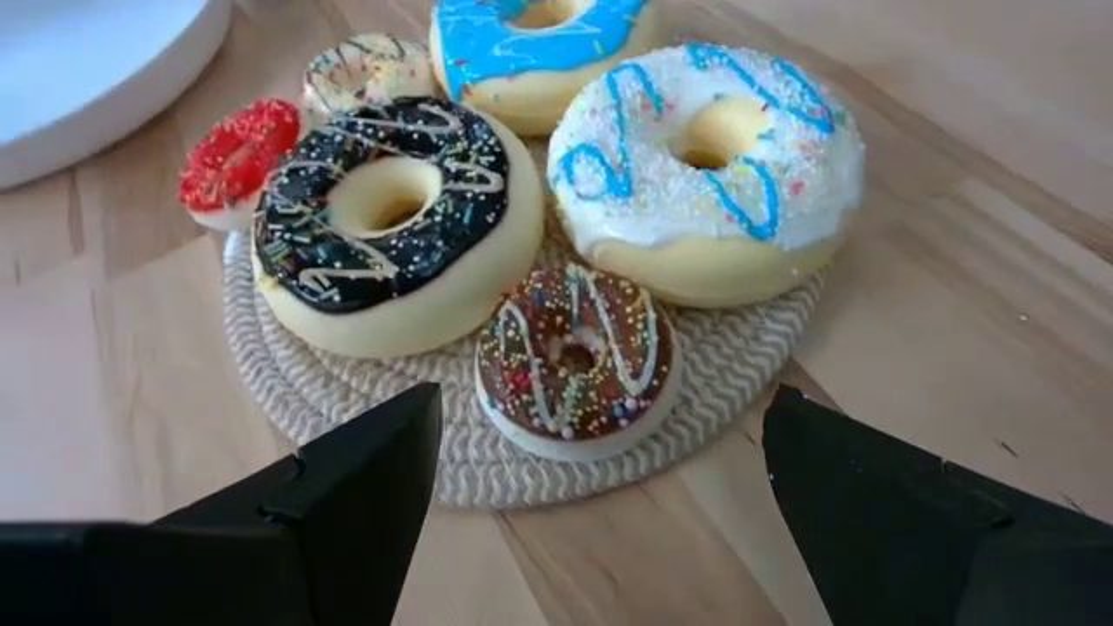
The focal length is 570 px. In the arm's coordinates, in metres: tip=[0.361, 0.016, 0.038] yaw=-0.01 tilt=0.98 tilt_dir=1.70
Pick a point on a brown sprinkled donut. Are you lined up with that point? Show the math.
Brown sprinkled donut: at (578, 350)
Spot straight below the gripper: (616, 427)
Offset right in the image ≈ -0.008 m
Offset up in the image ≈ 0.020 m
Image right, in the arm's axes = (cos(yaw), sin(yaw)) = (cos(-0.01), sin(-0.01)) = (1.000, -0.010)
Image up, in the arm's axes = (-sin(yaw), cos(yaw)) = (0.010, 1.000)
Move = offset right · image right + offset up · image up = -0.008 · (1.000, -0.010) + 0.020 · (0.010, 1.000) = (-0.008, 0.020) m
New position = tip + move = (0.361, 0.016) + (-0.008, 0.020) = (0.353, 0.036) m
Length of the move = √((-0.008)² + 0.020²) = 0.022 m
Lined up (within 0.02 m)? 0.022 ≥ 0.02, so no
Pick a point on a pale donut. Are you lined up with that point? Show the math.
Pale donut: at (717, 232)
Spot straight below the gripper: (616, 427)
Offset right in the image ≈ 0.026 m
Offset up in the image ≈ 0.040 m
Image right, in the arm's axes = (cos(yaw), sin(yaw)) = (cos(-0.01), sin(-0.01)) = (1.000, -0.010)
Image up, in the arm's axes = (-sin(yaw), cos(yaw)) = (0.010, 1.000)
Move = offset right · image right + offset up · image up = 0.026 · (1.000, -0.010) + 0.040 · (0.010, 1.000) = (0.026, 0.040) m
New position = tip + move = (0.361, 0.016) + (0.026, 0.040) = (0.387, 0.056) m
Length of the move = √(0.026² + 0.040²) = 0.048 m
Lined up (within 0.02 m)? 0.048 ≥ 0.02, so no
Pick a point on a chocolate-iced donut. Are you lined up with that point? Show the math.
Chocolate-iced donut: at (439, 228)
Spot straight below the gripper: (616, 427)
Offset right in the image ≈ -0.038 m
Offset up in the image ≈ 0.050 m
Image right, in the arm's axes = (cos(yaw), sin(yaw)) = (cos(-0.01), sin(-0.01)) = (1.000, -0.010)
Image up, in the arm's axes = (-sin(yaw), cos(yaw)) = (0.010, 1.000)
Move = offset right · image right + offset up · image up = -0.038 · (1.000, -0.010) + 0.050 · (0.010, 1.000) = (-0.037, 0.050) m
New position = tip + move = (0.361, 0.016) + (-0.037, 0.050) = (0.324, 0.066) m
Length of the move = √((-0.037)² + 0.050²) = 0.062 m
Lined up (within 0.02 m)? 0.062 ≥ 0.02, so no
